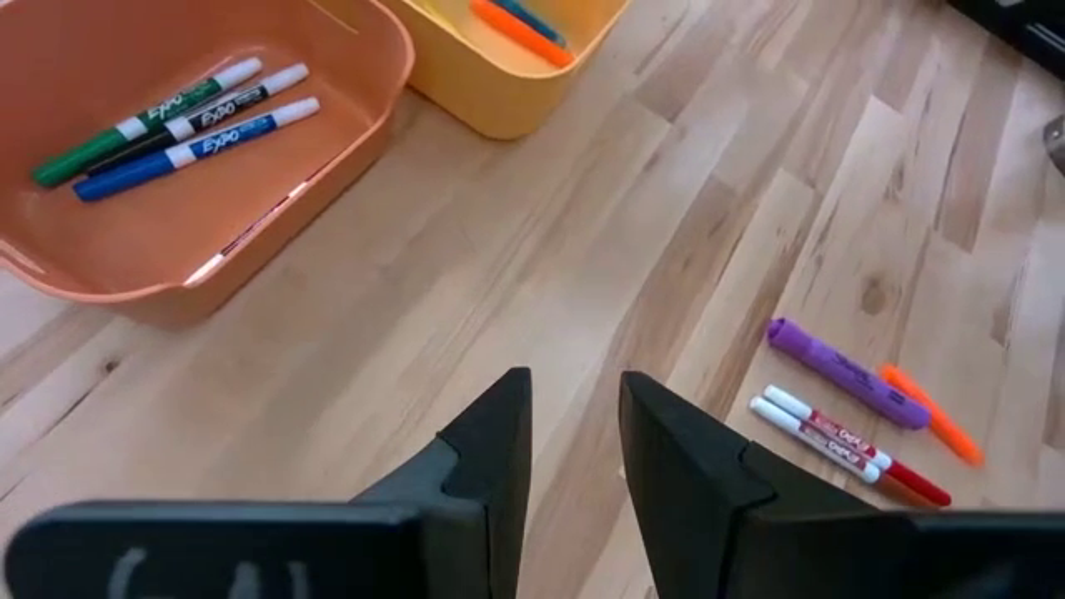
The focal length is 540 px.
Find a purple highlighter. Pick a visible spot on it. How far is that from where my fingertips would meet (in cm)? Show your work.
Where the fingertips would meet: pixel (586, 399), depth ≈ 11.0 cm
Purple highlighter: pixel (786, 335), depth ≈ 35.4 cm
Forward = object depth − fingertip depth = 35.4 − 11.0 = 24.4 cm
Right of the fingertips ≈ 15.5 cm
Down from the fingertips ≈ 0.1 cm
Total distance = √(forward² + right² + down²) = √(24.4² + 15.5² + 0.1²) = 28.9 cm
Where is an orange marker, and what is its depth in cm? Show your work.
Position in the image: (949, 431)
Opposite edges: (883, 366), (980, 464)
Apparent size = √((980 − 883)² + (464 − 366)²) = 138 px
True size ≈ 9.0 cm
Depth = focal length × true size / apparent size = 540 × 9.0 / 138 = 35.2 cm
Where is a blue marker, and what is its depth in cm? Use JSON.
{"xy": [160, 163], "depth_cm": 29.4}
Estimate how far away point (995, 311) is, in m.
0.426
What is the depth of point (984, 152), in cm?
49.7
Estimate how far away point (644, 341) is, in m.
0.341
